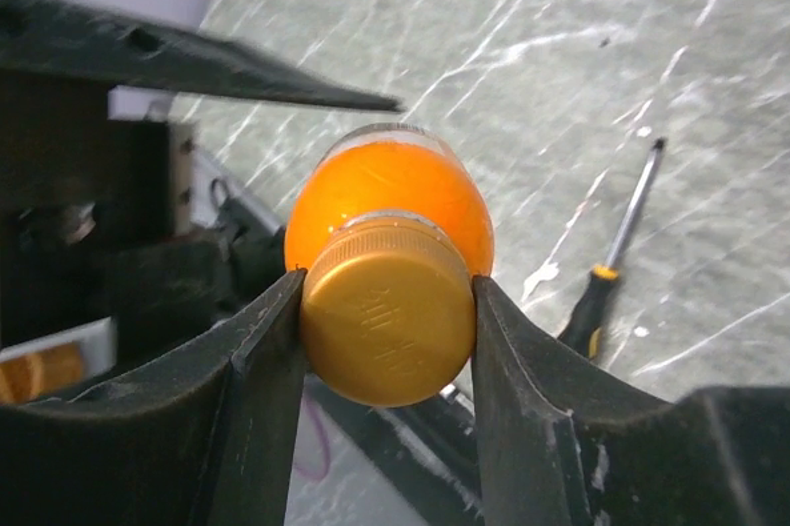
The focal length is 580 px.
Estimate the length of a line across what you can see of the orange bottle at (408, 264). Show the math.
Actual span ≈ 5.8 cm
Endpoints: (287, 264), (492, 264)
Span in the image = 492 - 287 = 205 px
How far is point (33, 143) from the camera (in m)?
0.17
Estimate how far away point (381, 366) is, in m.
0.13
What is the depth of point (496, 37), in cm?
47.4
